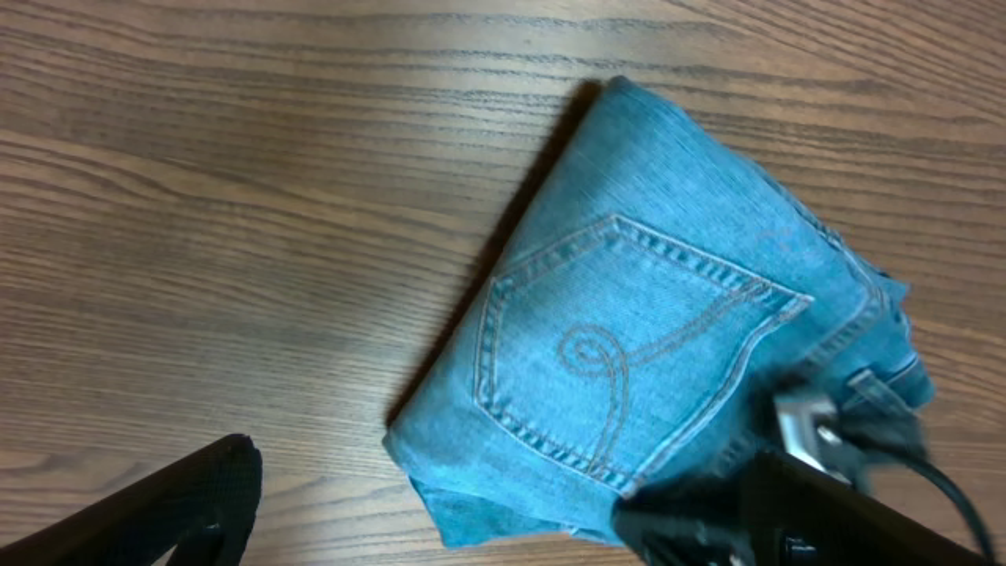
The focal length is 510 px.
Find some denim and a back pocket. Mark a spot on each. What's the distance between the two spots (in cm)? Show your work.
Denim: at (676, 293), depth: about 22.8 cm
Back pocket: at (626, 319), depth: about 22.9 cm
Difference across the image: about 2.5 cm
Depth difference = 22.9 - 22.8 = 0.1 cm
Straight-line distance = sqrt(difference across the image^2 + depth difference^2) = sqrt(2.5^2 + 0.1^2) = 2.5 cm
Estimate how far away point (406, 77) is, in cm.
22.8
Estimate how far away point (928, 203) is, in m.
0.298
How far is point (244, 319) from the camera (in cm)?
25.3
